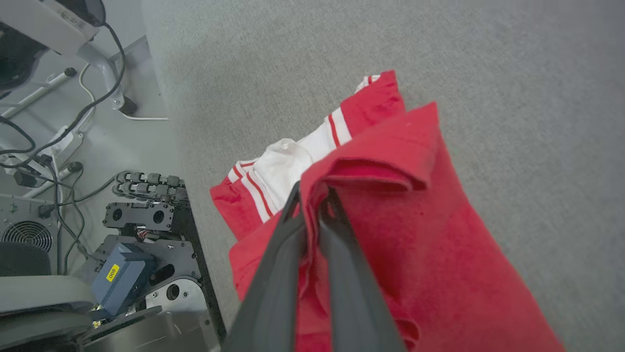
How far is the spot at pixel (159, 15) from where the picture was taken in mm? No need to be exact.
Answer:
340 mm
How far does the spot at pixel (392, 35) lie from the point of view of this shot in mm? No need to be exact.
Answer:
227 mm
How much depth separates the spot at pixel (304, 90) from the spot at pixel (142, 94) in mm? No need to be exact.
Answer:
575 mm
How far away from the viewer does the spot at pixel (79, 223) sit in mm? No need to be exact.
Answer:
706 mm
